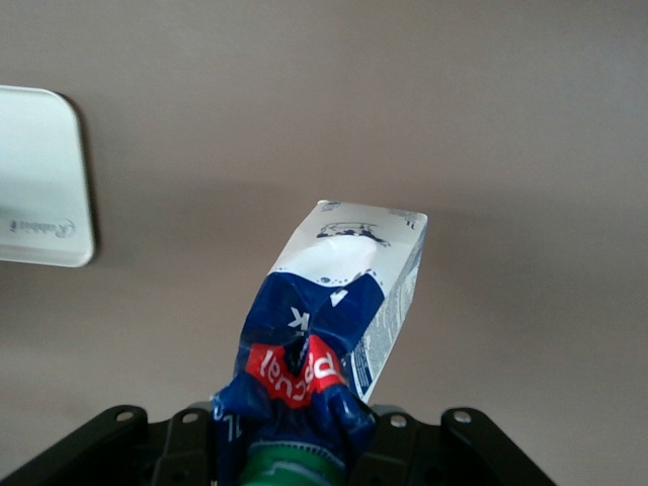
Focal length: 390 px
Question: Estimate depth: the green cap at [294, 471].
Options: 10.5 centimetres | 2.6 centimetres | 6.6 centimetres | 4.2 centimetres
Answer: 10.5 centimetres

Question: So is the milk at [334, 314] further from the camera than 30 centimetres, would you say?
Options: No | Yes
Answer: No

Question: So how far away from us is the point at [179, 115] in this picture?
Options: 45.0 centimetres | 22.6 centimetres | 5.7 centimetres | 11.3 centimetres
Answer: 45.0 centimetres

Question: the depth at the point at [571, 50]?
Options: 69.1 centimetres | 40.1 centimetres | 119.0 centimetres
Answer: 40.1 centimetres

